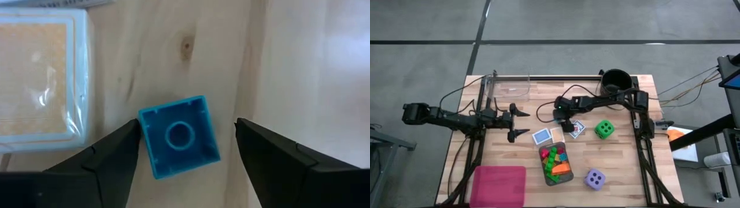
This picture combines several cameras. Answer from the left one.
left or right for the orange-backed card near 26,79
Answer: Left.
